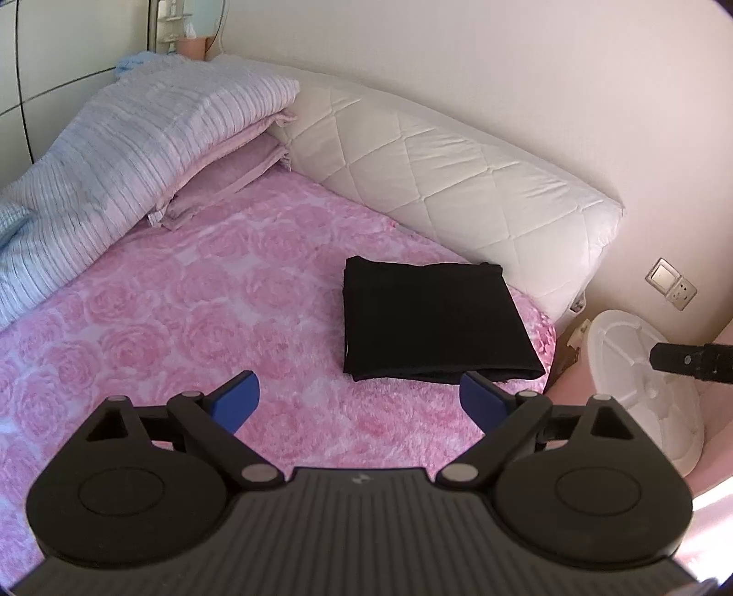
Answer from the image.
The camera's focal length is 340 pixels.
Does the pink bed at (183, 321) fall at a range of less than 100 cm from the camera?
Yes
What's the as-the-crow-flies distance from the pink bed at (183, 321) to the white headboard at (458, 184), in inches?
Somewhere around 24.4 in.
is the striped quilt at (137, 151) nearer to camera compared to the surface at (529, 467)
No
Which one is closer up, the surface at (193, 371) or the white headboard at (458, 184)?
The surface at (193, 371) sits closer.
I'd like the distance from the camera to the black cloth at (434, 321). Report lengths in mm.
Close to 595 mm.
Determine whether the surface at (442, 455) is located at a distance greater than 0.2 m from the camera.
Yes
